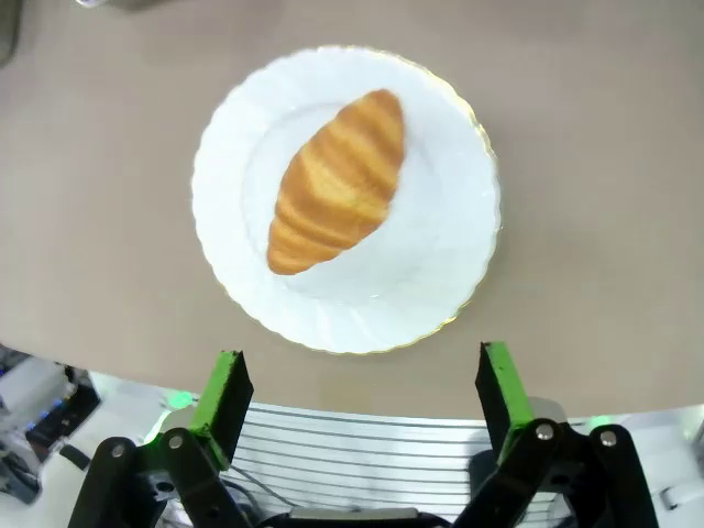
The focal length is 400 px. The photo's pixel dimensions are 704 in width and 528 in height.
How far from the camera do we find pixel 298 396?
34.9cm

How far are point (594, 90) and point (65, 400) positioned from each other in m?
2.28

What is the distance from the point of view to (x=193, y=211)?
0.30 m

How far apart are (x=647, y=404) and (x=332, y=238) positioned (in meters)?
0.32

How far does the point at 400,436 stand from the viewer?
20.30 inches

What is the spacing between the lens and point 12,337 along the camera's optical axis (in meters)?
0.43

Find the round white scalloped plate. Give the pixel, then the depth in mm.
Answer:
(440, 276), 272 mm

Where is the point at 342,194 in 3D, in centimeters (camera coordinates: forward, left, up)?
(23.1, 0.6, 4.6)

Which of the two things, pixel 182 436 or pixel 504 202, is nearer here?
pixel 182 436

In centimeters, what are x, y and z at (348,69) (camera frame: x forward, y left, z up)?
(23.5, 0.3, 13.1)

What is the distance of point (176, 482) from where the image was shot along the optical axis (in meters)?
0.08

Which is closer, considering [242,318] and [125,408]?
[242,318]

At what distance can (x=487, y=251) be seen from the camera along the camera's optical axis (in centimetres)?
25.6

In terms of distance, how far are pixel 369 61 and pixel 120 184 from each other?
0.24m

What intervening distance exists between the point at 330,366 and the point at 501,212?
0.18 meters

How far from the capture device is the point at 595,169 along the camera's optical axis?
0.773 ft

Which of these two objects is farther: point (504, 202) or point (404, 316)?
point (404, 316)

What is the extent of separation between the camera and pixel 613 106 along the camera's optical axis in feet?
0.71
